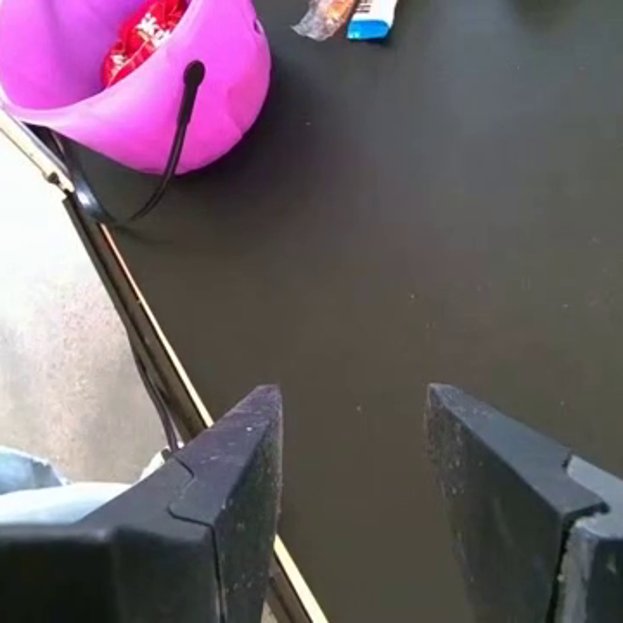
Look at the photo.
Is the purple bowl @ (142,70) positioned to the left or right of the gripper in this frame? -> It's left for the purple bowl @ (142,70).
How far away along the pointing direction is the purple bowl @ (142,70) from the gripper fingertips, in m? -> 0.249 m.
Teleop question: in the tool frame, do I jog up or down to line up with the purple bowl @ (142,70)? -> You'd move up.
